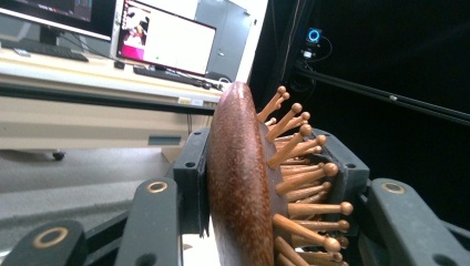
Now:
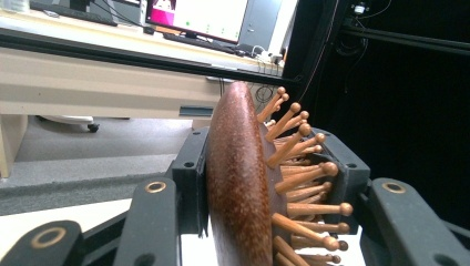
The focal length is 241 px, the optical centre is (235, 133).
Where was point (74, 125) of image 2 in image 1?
[38, 154]
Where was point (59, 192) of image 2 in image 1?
[20, 226]
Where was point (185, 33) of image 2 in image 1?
[155, 66]
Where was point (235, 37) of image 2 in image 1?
[202, 70]
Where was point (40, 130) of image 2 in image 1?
[0, 160]
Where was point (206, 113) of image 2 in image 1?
[175, 141]
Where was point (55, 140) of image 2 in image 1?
[17, 170]
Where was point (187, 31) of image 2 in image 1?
[157, 65]
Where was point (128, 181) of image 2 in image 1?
[95, 210]
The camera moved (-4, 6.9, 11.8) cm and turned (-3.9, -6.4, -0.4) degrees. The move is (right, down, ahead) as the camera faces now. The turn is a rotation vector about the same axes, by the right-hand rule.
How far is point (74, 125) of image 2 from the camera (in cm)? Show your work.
In image 1: (38, 154)
Lens distortion: small
With the camera's turn undone = (38, 154) rotated by (3.9, 6.4, 0.4) degrees = (80, 135)
Shift in y = 135 - 125 = 10 px
Pixels from centre = 135 - 133 = 2 px
Depth = (focal length × move down - pixels from centre × move ahead) / shift = (241 × 6.9 - 2 × 11.8) / 10 = (1662.9 - 23.6) / 10 = 1639.3 / 10 = 163.9 cm
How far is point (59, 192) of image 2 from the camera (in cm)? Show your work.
In image 1: (20, 226)
Lens distortion: small
With the camera's turn undone = (20, 226) rotated by (3.9, 6.4, 0.4) degrees = (68, 199)
Shift in x = 68 - 59 = 9 px, too small to triangulate
Depth ≈ 112.7 cm
